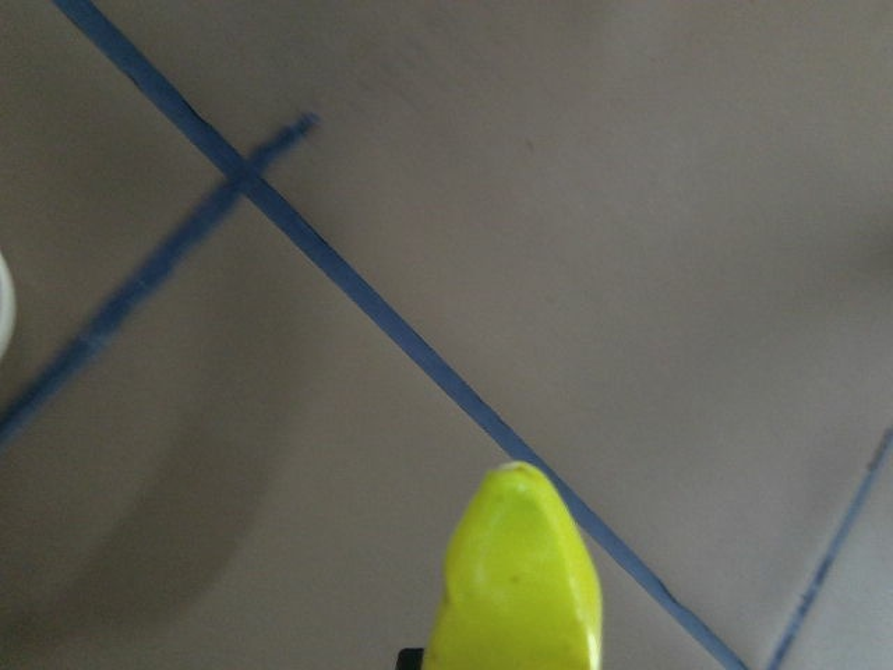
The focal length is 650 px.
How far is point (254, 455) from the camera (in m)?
0.26
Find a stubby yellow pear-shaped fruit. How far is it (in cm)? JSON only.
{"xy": [522, 592], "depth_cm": 15.6}
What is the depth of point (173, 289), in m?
0.25
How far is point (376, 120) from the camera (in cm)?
27.7
